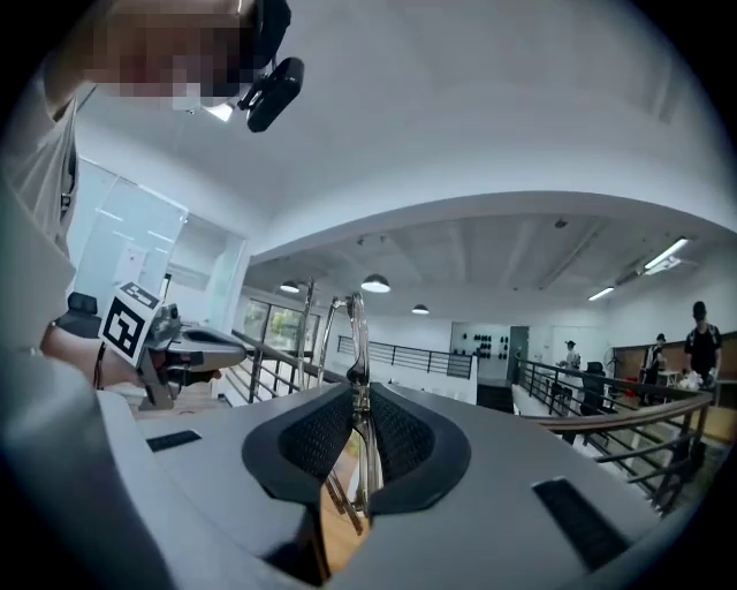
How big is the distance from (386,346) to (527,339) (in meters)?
4.98

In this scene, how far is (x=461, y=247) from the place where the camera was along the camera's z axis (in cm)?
349.1

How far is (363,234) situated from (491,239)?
9.969ft

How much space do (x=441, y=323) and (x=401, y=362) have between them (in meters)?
2.02

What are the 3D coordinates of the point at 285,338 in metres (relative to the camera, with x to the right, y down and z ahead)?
(-3.094, 1.577, 6.190)

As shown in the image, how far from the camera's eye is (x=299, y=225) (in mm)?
1778

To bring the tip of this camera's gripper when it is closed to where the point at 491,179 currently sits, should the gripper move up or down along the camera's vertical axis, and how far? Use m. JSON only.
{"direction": "up", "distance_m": 0.767}

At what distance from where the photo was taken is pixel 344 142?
1761 millimetres

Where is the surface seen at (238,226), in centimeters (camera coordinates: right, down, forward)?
(-185.0, -101.8, 210.4)

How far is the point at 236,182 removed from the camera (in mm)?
1991

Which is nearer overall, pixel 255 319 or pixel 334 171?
pixel 334 171

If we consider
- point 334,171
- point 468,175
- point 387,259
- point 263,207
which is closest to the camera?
point 468,175

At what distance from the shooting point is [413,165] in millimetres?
1151

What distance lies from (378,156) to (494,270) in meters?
4.26

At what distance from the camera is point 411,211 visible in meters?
1.11

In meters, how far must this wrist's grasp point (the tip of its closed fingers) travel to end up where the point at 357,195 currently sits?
1.59

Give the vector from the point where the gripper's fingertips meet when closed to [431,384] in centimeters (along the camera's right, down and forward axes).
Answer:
(217.2, 289.0, 521.4)

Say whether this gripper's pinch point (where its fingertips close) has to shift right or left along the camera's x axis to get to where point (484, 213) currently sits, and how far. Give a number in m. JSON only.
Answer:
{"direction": "right", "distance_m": 0.776}

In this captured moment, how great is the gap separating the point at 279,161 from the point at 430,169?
219.4cm

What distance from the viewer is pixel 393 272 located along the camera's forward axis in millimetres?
5330

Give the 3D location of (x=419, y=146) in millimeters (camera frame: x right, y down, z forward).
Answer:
(447, -1262, 1175)

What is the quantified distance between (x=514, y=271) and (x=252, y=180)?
6.08 m

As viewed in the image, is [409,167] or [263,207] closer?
[409,167]

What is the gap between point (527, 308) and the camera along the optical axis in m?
4.17

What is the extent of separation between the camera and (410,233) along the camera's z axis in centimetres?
340.5

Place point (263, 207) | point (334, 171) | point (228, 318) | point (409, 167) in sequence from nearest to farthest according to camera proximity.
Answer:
point (409, 167) < point (334, 171) < point (228, 318) < point (263, 207)
